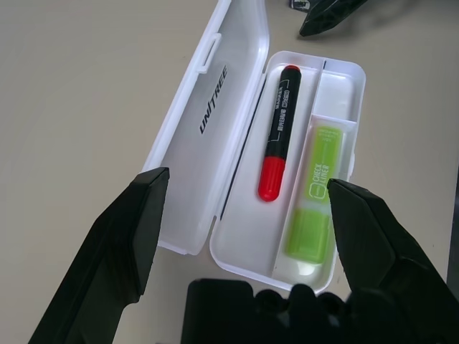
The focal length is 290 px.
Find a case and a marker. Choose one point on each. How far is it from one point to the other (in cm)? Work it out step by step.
Case: pixel (211, 140), depth ≈ 20.0 cm
Marker: pixel (273, 168), depth ≈ 21.9 cm
Gap across the image ≈ 5.1 cm
Depth gap = 21.9 − 20.0 = 1.9 cm
Straight-line distance = √(gap across the image² + depth gap²) = √(5.1² + 1.9²) = 5.4 cm
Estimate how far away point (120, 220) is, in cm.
8.3
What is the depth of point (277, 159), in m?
0.221
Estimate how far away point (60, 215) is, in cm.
23.3
